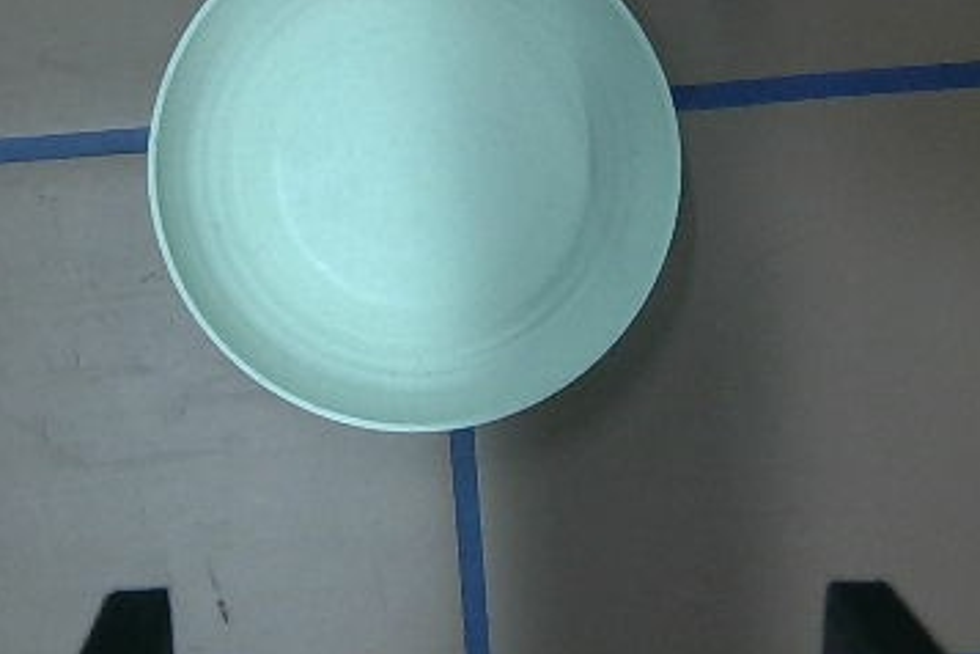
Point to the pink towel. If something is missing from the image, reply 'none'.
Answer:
none
The empty pale green plate at (415,163) within 60 centimeters of the fingers' ends? If something is missing from the image, reply 'none'.
Answer:
Yes.
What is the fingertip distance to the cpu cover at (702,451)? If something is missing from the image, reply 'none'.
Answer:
none
